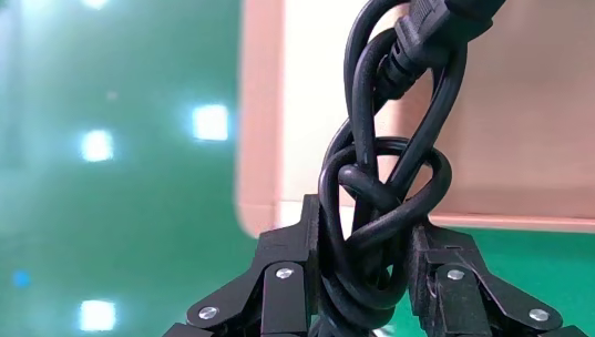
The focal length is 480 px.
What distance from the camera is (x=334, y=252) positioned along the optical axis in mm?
148

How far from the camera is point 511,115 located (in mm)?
362

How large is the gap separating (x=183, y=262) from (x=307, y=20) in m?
0.311

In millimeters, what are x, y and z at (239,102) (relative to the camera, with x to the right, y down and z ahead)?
(-61, -70, 535)

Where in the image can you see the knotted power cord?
[386, 159]

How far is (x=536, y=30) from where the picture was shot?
0.354 meters

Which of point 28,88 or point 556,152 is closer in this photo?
point 556,152

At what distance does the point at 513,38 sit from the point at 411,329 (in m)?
0.252

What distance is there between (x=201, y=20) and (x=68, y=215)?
36.1 cm

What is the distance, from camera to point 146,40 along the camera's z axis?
2.064ft

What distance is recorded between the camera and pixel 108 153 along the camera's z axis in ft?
2.201

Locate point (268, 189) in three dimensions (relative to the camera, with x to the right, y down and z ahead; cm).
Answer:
(-2.9, 2.2, 50.8)

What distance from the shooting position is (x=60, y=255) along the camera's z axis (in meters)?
0.738

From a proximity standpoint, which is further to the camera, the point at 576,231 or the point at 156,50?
the point at 156,50

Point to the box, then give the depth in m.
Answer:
(552,104), 0.344 m

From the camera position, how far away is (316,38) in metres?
0.466

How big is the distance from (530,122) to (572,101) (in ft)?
0.103

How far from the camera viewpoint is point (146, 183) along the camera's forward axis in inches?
24.51

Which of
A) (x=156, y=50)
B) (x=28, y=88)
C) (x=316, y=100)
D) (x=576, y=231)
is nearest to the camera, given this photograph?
(x=576, y=231)
